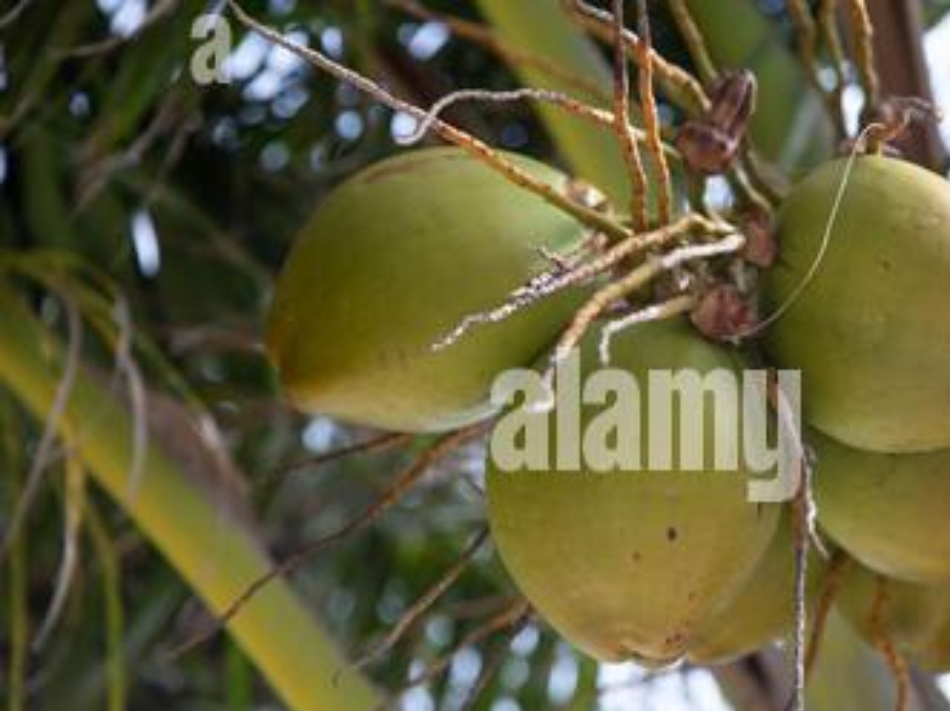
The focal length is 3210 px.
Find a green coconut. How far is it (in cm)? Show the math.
Pixel: (624, 514)
Opposite edges: (612, 660), (650, 325)
Apparent size = sqrt((650 - 612)^2 + (660 - 325)^2) = 337 px
True size ≈ 22.0 cm
Depth = focal length * true size / apparent size = 3210 * 22.0 / 337 = 209.6 cm
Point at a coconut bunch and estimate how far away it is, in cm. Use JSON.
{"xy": [784, 288], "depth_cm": 217.9}
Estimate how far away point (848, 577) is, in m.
2.408
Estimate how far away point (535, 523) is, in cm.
210.0
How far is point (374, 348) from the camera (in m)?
2.155
